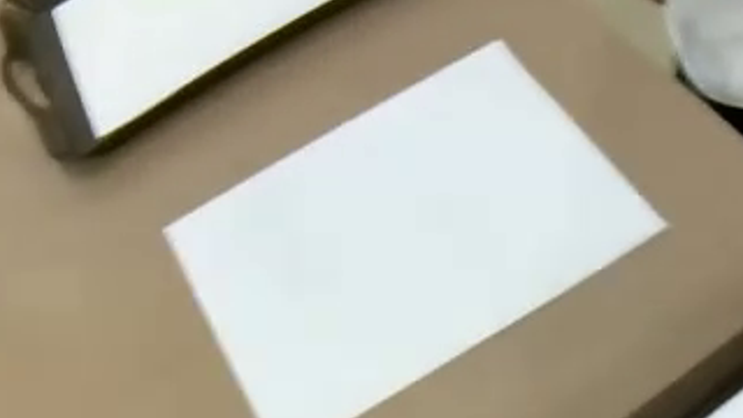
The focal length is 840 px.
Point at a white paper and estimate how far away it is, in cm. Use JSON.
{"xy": [430, 224], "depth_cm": 57.0}
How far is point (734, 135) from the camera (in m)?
0.574
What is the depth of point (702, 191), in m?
0.555
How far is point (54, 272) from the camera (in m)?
0.597
